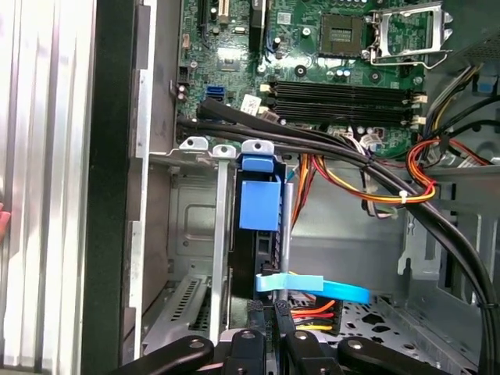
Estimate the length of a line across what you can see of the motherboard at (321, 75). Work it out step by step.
Real size ≈ 24.3 cm
Opposite edges: (178, 71), (424, 79)
Size in the image = √((424 - 178)² + (79 - 71)²) = 246 px
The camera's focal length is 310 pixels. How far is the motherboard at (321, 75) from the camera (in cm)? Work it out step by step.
Depth = focal length × real size / size in the image = 310 × 24.3 / 246 = 30.6 cm
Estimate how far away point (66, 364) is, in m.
0.324
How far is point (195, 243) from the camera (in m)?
0.322
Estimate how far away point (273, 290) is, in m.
0.160
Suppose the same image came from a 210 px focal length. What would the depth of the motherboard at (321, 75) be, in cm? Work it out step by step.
Depth = focal length × real size / size in the image = 210 × 24.3 / 246 = 20.7 cm
